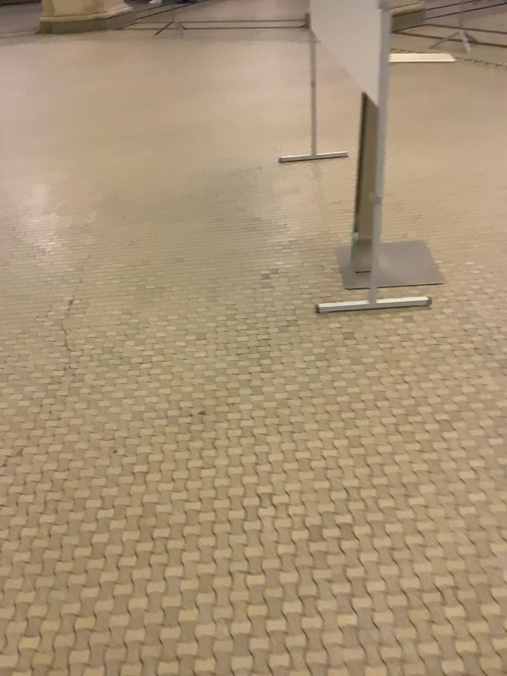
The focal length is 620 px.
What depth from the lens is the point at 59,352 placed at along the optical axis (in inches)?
92.2

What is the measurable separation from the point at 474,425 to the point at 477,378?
235 mm

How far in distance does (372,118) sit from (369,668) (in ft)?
6.22

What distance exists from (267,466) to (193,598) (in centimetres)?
45

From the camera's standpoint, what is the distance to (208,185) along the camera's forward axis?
3689mm

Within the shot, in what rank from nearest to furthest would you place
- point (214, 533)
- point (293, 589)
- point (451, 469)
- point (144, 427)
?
point (293, 589), point (214, 533), point (451, 469), point (144, 427)

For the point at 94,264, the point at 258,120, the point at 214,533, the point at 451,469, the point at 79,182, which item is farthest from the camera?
the point at 258,120

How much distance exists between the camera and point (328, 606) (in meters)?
1.40

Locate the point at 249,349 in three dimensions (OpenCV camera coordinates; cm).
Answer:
(-1, 4, 226)

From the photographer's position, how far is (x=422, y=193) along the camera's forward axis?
3.34 metres

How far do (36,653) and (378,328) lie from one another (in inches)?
60.0

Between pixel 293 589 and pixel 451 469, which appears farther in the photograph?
pixel 451 469

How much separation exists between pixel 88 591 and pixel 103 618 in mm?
84

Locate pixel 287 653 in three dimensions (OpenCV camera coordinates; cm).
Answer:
(7, 67, 131)

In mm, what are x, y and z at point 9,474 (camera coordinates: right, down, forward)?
(-721, 405, 1819)

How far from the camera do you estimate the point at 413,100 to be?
4.93 meters

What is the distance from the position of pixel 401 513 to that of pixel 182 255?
1736 millimetres

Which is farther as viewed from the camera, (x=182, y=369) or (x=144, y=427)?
(x=182, y=369)

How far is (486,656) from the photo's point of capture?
1289 millimetres

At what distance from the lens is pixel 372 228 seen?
2454 mm

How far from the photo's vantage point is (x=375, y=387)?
6.66 feet

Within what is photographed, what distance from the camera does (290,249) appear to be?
9.53ft

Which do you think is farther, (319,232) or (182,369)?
(319,232)
